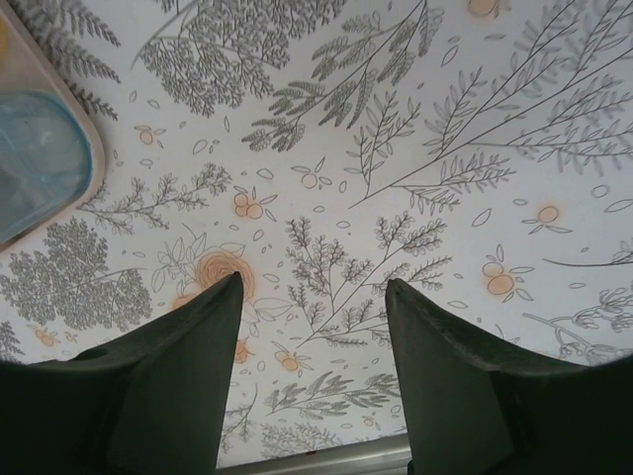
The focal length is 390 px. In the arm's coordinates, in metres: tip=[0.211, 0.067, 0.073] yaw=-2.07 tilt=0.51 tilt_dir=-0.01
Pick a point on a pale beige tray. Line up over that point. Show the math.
Pale beige tray: pixel (27, 69)
Spot straight below the gripper: (347, 223)
Gap right in the image ≈ -0.173 m
Gap up in the image ≈ 0.074 m
Image right, in the arm's axes = (cos(yaw), sin(yaw)) = (cos(-2.07), sin(-2.07)) = (-0.479, -0.878)
Image up, in the arm's axes = (-sin(yaw), cos(yaw)) = (0.878, -0.479)
Move = gap right * image right + gap up * image up = -0.173 * (-0.479, -0.878) + 0.074 * (0.878, -0.479) = (0.148, 0.116) m
Target = tip + move = (0.211, 0.067) + (0.148, 0.116) = (0.359, 0.183) m
Length of the move = sqrt(0.148^2 + 0.116^2) = 0.188 m
Lined up already (within 0.02 m)? 0.188 >= 0.02, so no
